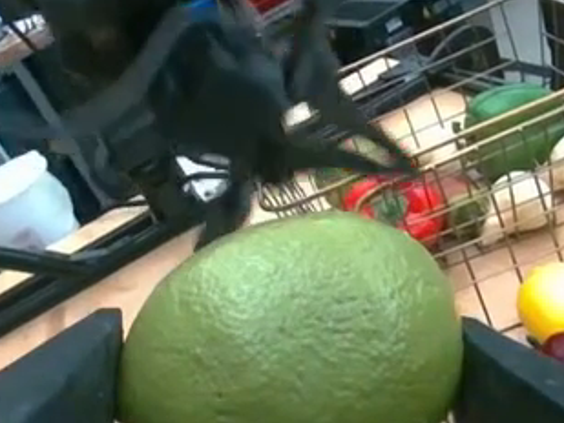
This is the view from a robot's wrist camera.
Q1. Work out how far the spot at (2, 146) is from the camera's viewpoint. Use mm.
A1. 2501 millimeters

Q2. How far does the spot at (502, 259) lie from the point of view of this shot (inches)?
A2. 18.4 inches

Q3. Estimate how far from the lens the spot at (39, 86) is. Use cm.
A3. 263.1 centimeters

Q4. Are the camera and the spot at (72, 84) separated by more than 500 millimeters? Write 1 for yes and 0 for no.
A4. 0

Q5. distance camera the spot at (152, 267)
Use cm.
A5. 67.9 centimeters

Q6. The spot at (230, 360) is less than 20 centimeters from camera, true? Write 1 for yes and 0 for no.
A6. 1

